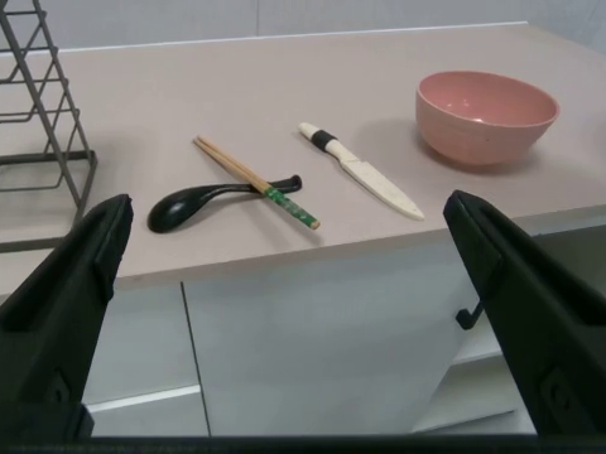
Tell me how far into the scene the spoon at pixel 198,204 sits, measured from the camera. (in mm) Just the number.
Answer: 380
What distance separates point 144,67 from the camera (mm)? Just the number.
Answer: 682
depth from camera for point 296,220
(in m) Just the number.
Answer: 0.400
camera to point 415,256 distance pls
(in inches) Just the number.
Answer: 17.3
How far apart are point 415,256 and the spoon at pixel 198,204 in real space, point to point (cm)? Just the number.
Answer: 22.8
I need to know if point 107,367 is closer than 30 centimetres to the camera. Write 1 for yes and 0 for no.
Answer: 0
